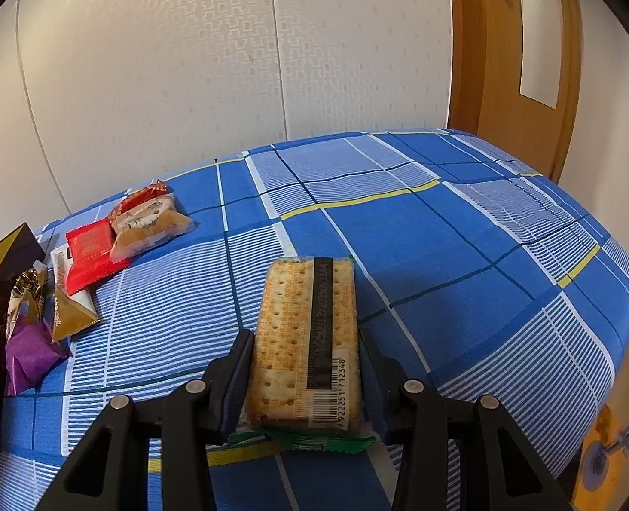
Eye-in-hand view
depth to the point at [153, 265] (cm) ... 17.7
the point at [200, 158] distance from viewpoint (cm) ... 35.5
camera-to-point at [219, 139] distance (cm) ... 35.0
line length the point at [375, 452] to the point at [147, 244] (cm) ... 20.7
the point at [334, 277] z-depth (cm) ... 13.2
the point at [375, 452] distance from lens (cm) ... 8.5
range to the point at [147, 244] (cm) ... 18.1
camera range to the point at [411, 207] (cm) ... 21.2
